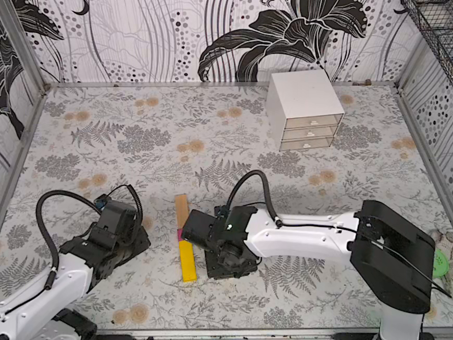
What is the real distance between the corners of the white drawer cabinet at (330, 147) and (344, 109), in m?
0.143
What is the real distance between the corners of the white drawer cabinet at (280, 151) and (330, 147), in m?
0.149
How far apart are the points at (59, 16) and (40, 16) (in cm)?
5.1
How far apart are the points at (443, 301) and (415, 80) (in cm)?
67.5
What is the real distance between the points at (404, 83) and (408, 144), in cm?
25.6
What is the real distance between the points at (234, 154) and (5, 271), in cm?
62.6
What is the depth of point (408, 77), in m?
1.224
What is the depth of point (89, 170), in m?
1.034
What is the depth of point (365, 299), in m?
0.817
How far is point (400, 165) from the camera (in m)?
1.045
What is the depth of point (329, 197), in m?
0.984
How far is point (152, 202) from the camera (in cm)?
97.2
